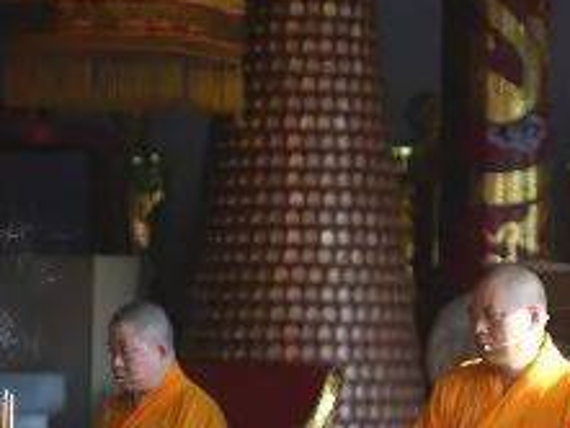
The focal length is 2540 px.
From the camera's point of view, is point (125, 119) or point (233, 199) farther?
point (125, 119)

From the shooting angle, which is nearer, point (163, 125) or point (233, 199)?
point (233, 199)

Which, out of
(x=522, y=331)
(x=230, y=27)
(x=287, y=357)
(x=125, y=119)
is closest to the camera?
(x=522, y=331)

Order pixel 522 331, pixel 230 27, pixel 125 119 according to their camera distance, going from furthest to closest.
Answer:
1. pixel 125 119
2. pixel 230 27
3. pixel 522 331

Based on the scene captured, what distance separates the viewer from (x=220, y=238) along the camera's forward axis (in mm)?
9096

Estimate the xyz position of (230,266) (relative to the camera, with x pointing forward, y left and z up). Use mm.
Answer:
(9046, 193, -188)

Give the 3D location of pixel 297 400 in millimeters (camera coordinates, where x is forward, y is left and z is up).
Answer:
(7952, -40, -587)

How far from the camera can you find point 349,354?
899 cm

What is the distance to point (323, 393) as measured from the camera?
7952 mm

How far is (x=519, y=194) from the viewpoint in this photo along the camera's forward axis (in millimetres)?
10391

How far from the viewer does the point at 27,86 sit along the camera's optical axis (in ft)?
23.0

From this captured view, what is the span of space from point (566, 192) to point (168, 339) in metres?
5.65

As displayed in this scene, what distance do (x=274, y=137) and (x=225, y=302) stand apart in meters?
0.61

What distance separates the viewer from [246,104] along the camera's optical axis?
9015mm

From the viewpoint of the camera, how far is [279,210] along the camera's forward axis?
9.00m

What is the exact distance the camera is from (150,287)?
11077 mm

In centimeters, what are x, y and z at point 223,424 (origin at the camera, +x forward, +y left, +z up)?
(654, 16, -54)

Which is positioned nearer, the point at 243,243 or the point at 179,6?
the point at 179,6

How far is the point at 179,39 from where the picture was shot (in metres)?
6.97

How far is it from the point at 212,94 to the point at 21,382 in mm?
2371

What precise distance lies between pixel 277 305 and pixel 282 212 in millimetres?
331

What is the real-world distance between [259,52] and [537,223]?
6.15 ft

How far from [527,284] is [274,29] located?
3.33 metres
